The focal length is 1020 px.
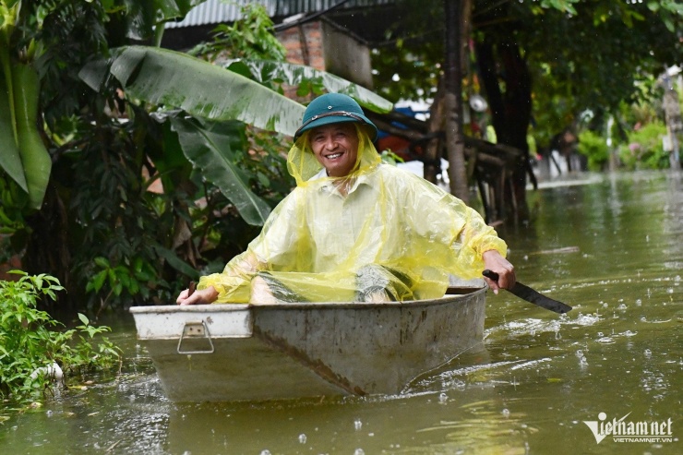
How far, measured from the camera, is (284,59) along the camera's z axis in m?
11.1

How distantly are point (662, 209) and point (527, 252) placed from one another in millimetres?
4752

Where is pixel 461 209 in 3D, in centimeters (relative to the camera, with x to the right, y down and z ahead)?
(61, -9, 525)

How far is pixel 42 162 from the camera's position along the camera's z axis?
7758 mm

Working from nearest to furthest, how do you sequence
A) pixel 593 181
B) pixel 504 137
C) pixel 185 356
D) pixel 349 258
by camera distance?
pixel 185 356, pixel 349 258, pixel 504 137, pixel 593 181

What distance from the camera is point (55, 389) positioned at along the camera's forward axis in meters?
5.82

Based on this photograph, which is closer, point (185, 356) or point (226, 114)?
point (185, 356)

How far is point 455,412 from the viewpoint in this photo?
447cm

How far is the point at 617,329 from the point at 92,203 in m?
4.33

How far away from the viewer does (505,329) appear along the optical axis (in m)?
6.83

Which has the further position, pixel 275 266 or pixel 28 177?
pixel 28 177

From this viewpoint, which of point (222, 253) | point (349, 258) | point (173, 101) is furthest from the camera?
point (222, 253)

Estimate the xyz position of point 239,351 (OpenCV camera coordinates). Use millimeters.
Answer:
(-434, 527, 4348)

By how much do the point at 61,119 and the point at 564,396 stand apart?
5.87m

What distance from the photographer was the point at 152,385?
5.68 metres

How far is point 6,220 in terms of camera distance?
323 inches

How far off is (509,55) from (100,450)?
1525 centimetres

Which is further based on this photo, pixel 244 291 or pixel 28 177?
pixel 28 177

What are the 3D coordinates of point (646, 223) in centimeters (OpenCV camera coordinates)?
(397, -5, 1329)

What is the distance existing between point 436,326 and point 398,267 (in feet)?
1.20

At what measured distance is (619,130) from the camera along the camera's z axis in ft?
81.5

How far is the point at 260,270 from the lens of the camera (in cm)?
518

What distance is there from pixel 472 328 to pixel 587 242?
21.4 feet
